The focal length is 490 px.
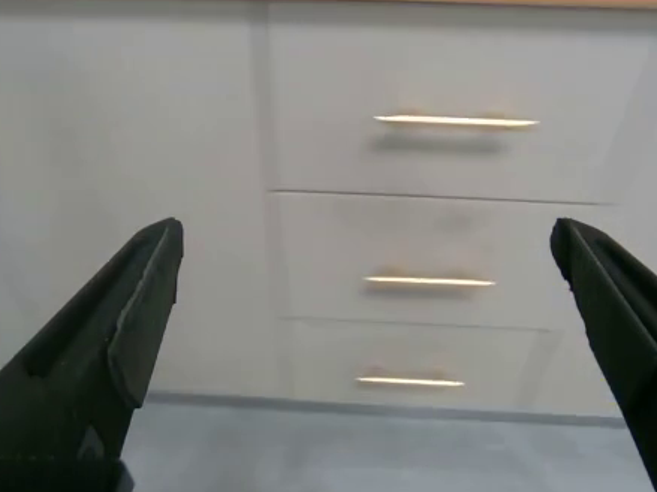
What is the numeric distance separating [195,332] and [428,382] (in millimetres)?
389

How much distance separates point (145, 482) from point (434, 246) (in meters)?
0.672

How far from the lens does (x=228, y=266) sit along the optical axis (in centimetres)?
69.0

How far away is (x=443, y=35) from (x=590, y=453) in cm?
85.5

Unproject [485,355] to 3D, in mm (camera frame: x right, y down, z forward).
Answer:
(251, 175, 781)

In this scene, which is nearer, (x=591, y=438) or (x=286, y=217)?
(x=286, y=217)

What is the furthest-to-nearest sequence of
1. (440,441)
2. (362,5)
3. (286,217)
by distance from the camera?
1. (440,441)
2. (286,217)
3. (362,5)

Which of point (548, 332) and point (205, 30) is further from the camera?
point (548, 332)

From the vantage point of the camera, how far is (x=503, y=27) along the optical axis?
1.545 feet

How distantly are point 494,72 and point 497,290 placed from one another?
1.033 feet

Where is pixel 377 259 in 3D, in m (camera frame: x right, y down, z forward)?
(0.066, 0.018, 0.663)

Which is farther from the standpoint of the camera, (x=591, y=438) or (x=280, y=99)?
(x=591, y=438)

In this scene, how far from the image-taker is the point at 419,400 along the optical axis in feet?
2.856

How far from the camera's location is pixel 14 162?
1.977ft

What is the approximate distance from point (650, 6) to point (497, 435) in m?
0.784

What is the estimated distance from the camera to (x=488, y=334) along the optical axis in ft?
2.460

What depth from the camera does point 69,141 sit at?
0.579m

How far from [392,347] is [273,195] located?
32.8 cm

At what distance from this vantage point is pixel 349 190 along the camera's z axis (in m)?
0.598

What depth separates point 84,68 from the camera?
20.56 inches

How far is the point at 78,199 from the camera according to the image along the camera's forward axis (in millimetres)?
632

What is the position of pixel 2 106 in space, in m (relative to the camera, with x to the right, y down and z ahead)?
(-0.371, -0.158, 0.557)

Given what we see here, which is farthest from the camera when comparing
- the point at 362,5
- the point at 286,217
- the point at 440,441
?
the point at 440,441
